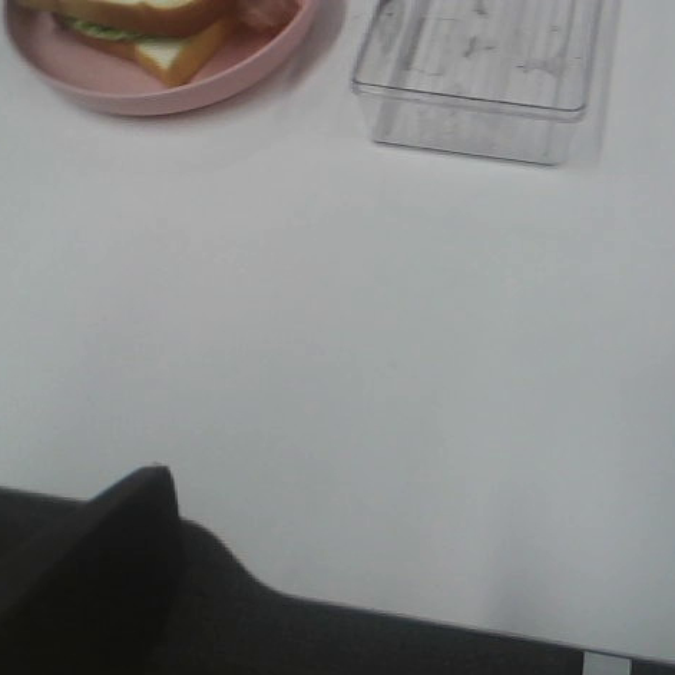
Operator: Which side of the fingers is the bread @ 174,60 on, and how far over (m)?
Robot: left by 0.158m
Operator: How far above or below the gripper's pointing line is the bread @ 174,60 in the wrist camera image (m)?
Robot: up by 0.062m
